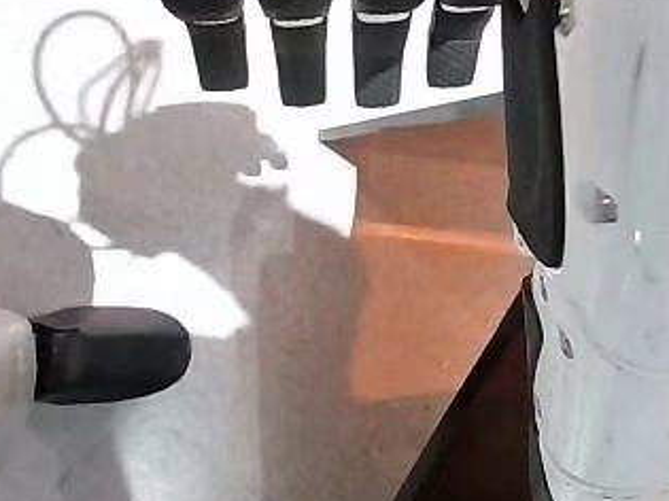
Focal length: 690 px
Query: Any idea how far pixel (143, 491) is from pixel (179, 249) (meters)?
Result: 0.166
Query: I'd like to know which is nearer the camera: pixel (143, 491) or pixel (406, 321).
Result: pixel (143, 491)
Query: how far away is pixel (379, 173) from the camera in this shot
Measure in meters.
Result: 0.578
